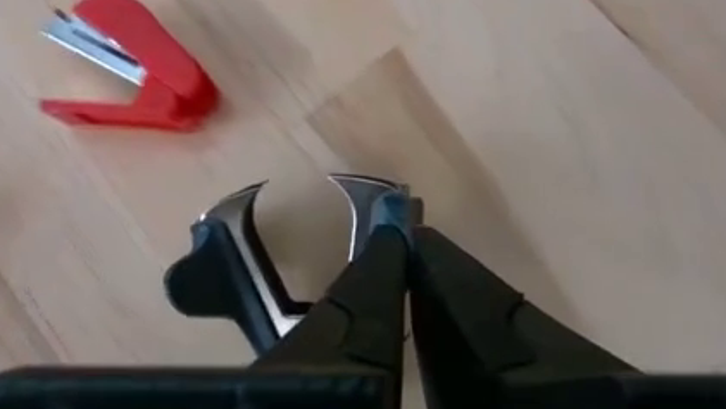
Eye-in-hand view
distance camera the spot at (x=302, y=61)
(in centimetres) 15.3 cm
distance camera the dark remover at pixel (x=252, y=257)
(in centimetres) 12.5 cm
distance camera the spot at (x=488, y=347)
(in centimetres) 6.5 cm
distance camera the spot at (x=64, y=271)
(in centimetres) 14.3 cm
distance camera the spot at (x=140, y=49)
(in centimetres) 13.5 cm
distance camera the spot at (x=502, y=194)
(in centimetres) 14.8 cm
